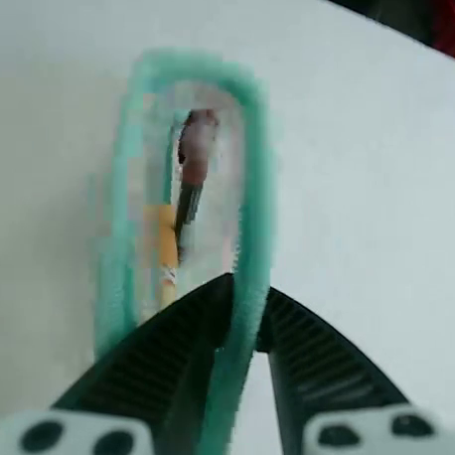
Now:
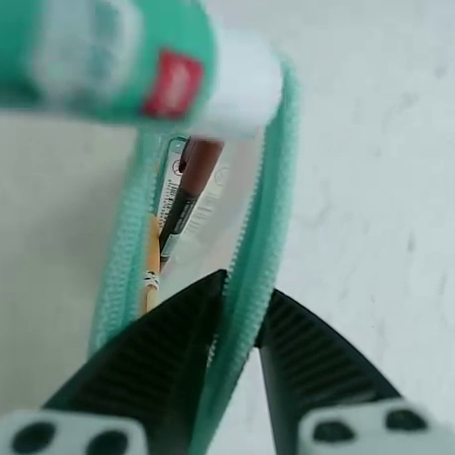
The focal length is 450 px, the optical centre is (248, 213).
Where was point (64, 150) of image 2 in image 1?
out of view
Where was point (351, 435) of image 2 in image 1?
on the gripper
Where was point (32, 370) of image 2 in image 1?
out of view
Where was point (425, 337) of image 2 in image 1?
hidden
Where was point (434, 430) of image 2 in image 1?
on the gripper
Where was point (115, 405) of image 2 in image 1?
on the gripper
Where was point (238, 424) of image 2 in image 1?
out of view
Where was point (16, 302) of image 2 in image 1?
out of view
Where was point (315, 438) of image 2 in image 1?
on the gripper
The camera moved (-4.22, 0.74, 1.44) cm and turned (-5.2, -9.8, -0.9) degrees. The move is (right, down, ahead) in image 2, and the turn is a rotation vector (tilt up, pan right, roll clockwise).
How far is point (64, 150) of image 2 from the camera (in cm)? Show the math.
Match in image 1: out of view, so can't triangulate
Depth: about 30.5 cm
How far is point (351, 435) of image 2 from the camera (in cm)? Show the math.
Match in image 1: it moves with the camera, so can't triangulate
Depth: about 7.4 cm
